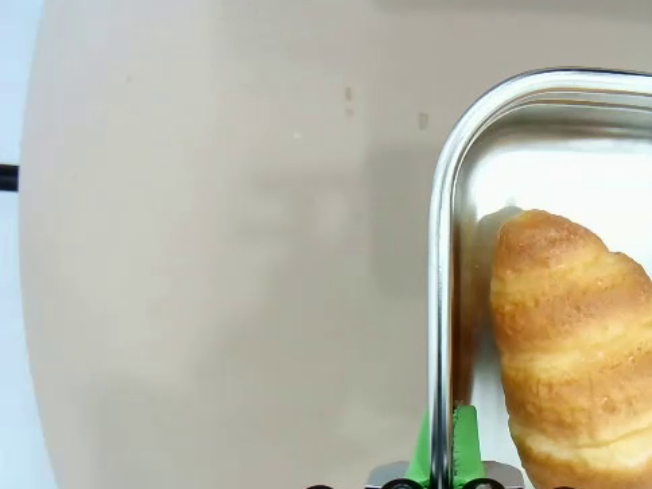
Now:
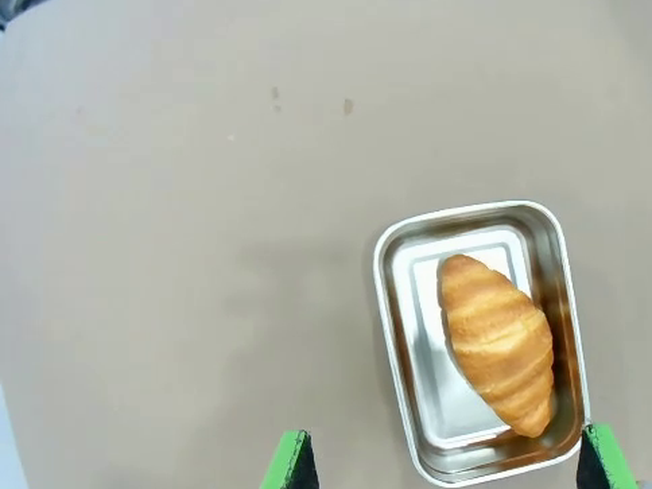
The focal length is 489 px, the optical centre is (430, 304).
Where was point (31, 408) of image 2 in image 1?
[58, 380]
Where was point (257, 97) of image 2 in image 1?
[330, 97]
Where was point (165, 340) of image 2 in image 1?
[207, 334]
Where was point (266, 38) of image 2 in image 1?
[344, 32]
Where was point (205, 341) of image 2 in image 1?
[250, 341]
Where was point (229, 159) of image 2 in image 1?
[293, 159]
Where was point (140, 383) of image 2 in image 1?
[177, 372]
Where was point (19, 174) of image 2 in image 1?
[60, 139]
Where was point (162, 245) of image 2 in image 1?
[213, 239]
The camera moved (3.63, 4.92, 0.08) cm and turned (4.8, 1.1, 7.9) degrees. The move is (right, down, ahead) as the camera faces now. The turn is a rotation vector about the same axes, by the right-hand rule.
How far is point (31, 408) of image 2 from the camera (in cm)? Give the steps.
Match in image 1: (58, 380)
Lens distortion: too large to triangulate
Depth: about 34.2 cm
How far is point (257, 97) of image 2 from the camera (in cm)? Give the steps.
Match in image 1: (330, 97)
Lens distortion: too large to triangulate
Depth: about 34.3 cm
